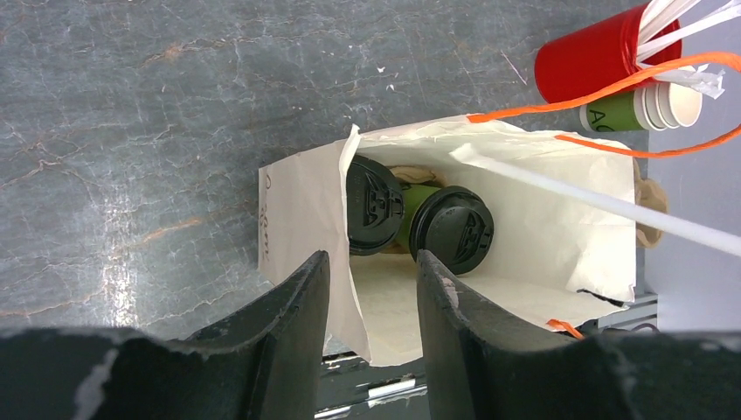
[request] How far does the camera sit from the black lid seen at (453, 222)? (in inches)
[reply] I'd say 14.0 inches.
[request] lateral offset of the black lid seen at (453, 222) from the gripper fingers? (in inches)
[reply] Maybe 3.0 inches right.
